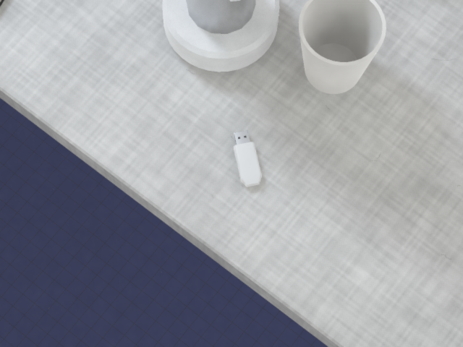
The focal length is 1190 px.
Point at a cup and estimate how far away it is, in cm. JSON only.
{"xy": [339, 41], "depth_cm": 103.9}
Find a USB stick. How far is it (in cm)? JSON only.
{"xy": [247, 159], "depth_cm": 100.1}
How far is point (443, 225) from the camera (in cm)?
99.3
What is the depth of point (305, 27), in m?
0.984
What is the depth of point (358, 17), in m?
0.998
